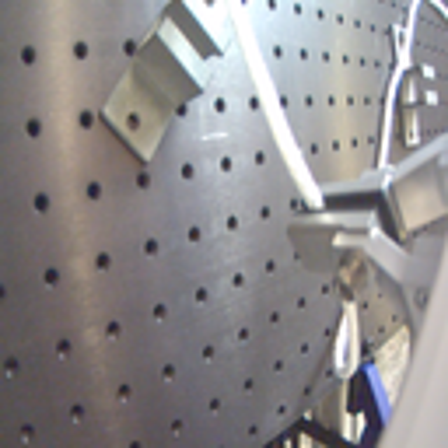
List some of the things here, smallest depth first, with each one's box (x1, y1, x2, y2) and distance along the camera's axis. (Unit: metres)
metal bracket: [102, 0, 228, 161], 0.162 m
blue object: [350, 364, 392, 448], 0.265 m
metal bracket: [399, 63, 438, 147], 0.329 m

